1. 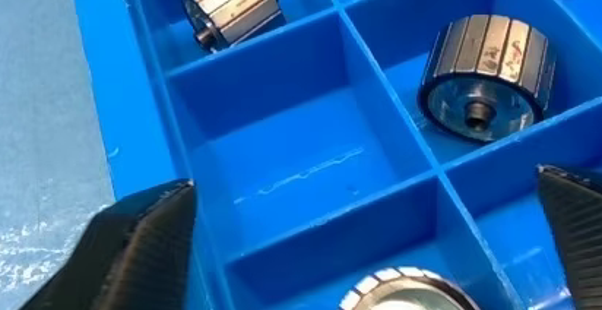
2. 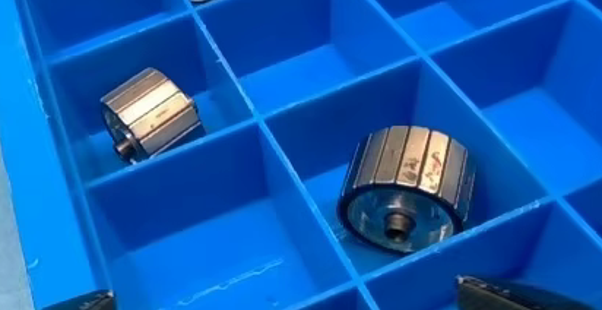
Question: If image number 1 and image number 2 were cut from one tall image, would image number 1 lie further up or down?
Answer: down

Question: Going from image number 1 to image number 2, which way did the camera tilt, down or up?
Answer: up

